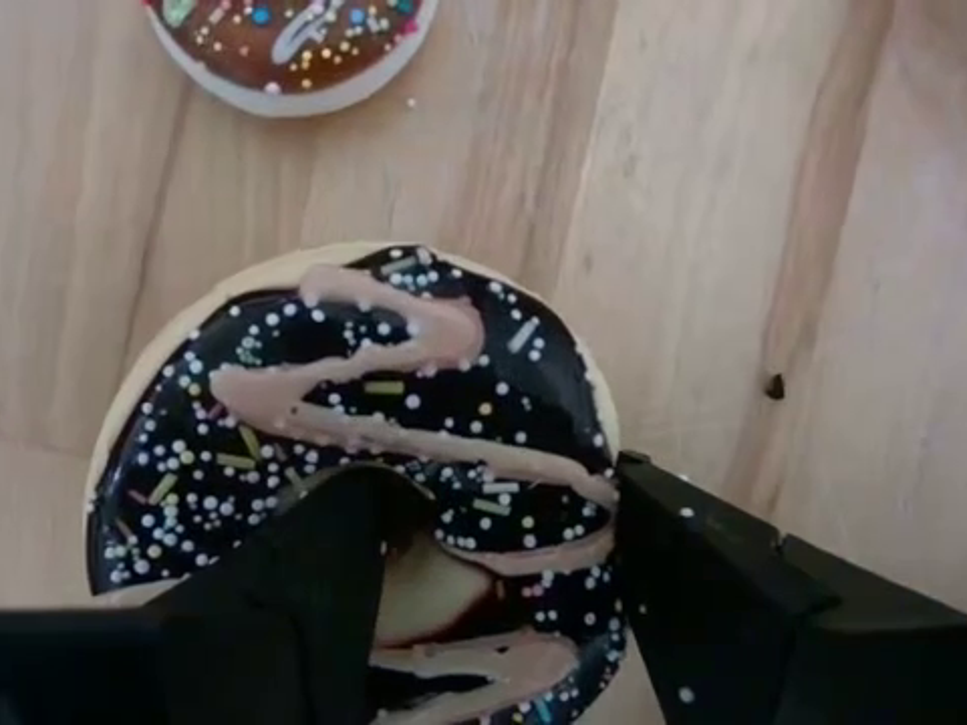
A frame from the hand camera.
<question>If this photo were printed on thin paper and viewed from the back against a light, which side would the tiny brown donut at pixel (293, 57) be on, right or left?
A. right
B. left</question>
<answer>A</answer>
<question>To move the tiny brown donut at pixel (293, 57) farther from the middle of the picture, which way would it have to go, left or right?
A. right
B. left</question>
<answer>B</answer>
